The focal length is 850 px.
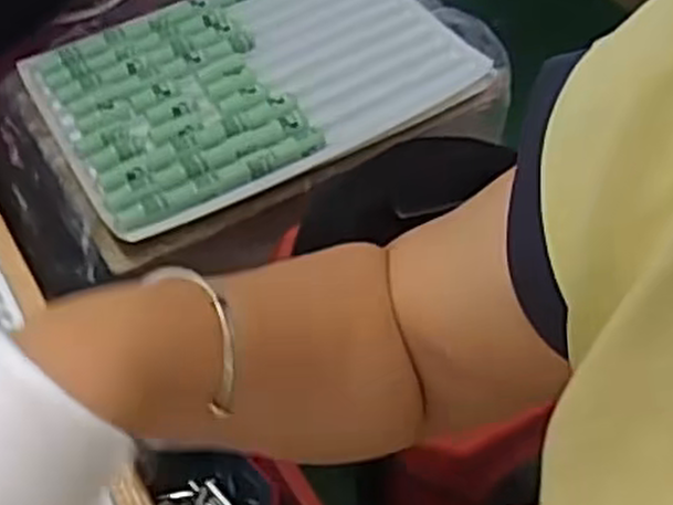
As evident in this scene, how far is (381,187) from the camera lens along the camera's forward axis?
2.632 ft

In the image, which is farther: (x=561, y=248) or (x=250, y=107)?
(x=250, y=107)

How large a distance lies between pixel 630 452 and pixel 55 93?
0.842m

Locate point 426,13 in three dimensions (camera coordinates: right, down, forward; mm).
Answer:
(105, -285, 1043)

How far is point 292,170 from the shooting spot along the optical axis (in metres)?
0.880

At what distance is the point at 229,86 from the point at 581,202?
2.370ft

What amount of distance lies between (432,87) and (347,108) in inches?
3.79

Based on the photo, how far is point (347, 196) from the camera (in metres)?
0.798

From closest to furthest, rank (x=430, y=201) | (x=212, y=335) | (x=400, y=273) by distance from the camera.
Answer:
1. (x=212, y=335)
2. (x=400, y=273)
3. (x=430, y=201)

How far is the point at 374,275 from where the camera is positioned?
0.378m

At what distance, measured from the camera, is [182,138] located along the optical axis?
2.922ft

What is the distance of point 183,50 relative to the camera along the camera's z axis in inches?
38.86

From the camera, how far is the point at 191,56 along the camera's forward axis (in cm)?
97.9

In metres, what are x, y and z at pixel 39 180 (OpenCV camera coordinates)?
(-0.348, -0.085, 0.976)

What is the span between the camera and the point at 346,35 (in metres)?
1.013

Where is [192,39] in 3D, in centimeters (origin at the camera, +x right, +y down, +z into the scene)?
(-16.9, -25.0, 99.8)

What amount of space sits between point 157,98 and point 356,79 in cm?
22.3

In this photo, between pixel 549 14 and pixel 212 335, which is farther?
pixel 549 14

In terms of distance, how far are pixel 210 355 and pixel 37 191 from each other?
766 mm

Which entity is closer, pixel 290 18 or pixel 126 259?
pixel 126 259

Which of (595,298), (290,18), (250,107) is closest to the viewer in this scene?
(595,298)

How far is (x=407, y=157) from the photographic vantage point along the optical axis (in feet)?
2.721

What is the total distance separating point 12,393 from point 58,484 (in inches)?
1.10
